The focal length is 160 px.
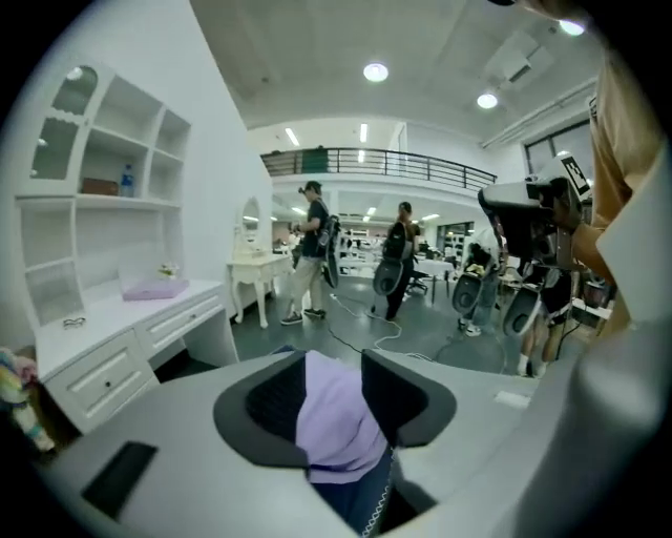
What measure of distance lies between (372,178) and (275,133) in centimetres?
475.8

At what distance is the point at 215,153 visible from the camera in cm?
122.3

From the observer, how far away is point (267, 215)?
2.574m

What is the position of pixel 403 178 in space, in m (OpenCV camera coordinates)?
(1.845, -2.504, 3.742)

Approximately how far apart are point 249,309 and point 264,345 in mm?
889

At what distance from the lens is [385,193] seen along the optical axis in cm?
406.6

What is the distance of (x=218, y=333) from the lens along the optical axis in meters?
0.970

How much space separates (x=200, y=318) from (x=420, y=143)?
6.047 m

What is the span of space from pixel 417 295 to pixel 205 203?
375.8cm

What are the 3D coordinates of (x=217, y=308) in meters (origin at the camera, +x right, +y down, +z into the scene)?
(-0.738, 0.237, 0.852)

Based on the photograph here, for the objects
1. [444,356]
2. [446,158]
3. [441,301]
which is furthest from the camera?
[446,158]

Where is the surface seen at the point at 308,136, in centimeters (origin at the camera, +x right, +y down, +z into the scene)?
(-114.1, -566.2, 544.7)

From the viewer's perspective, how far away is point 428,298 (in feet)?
9.629

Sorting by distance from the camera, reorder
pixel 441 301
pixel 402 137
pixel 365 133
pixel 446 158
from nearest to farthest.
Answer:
pixel 441 301
pixel 446 158
pixel 402 137
pixel 365 133

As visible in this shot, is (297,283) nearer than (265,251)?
Yes

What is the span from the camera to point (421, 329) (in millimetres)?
1852

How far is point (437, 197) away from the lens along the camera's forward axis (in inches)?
149.13

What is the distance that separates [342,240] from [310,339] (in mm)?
3987

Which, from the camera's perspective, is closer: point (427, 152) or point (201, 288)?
point (201, 288)

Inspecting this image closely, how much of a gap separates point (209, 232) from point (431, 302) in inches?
141.50

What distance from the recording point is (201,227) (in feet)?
4.099

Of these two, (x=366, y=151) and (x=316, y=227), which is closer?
(x=316, y=227)

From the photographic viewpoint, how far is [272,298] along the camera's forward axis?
2.763 metres
